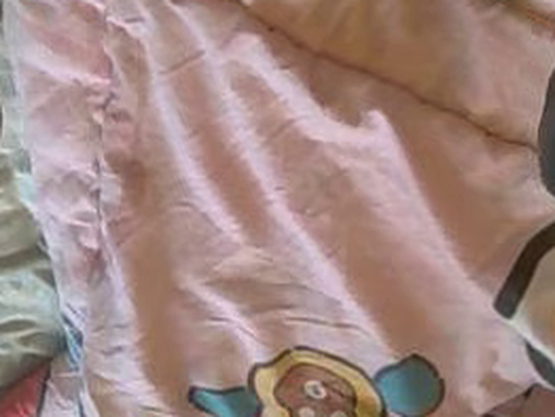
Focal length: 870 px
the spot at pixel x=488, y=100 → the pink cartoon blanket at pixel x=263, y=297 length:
0.149 meters
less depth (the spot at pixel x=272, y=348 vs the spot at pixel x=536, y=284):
the spot at pixel x=536, y=284
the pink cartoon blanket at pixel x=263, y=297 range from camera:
0.414 meters
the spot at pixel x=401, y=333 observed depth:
0.407 meters
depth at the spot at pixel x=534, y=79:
0.323 meters
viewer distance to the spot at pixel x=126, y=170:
0.378 meters
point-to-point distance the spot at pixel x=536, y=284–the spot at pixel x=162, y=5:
0.195 meters
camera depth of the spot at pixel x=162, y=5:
0.318 meters
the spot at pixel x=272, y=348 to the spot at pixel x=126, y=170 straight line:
0.122 meters
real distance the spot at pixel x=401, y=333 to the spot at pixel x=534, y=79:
0.144 meters
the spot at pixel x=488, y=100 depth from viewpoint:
0.330 meters
